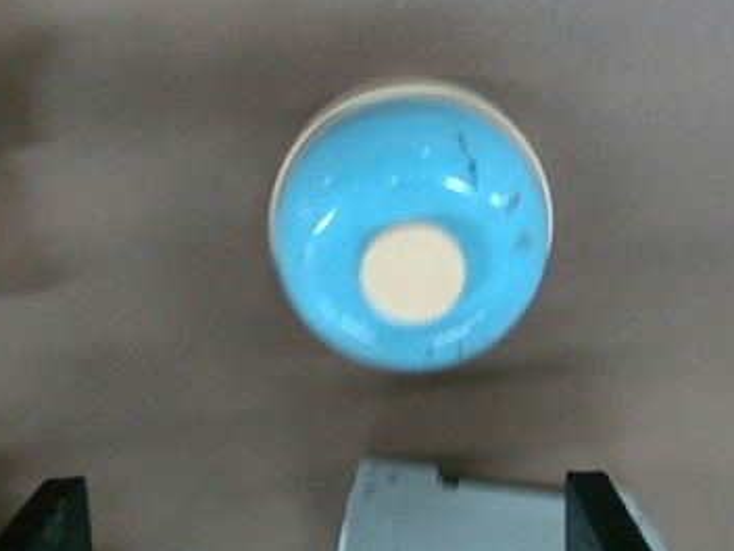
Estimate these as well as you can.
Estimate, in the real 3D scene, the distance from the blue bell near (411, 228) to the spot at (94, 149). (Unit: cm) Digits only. 8.4
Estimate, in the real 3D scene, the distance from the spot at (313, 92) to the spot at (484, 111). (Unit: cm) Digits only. 4.0
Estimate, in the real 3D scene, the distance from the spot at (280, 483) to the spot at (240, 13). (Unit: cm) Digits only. 12.2
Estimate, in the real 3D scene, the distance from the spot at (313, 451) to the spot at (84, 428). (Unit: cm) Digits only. 6.0
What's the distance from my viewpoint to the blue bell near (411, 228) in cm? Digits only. 15.6
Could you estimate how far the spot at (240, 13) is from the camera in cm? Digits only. 17.9
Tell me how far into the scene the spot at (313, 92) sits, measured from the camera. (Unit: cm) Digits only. 18.5
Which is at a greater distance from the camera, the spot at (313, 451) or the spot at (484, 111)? spot at (313, 451)
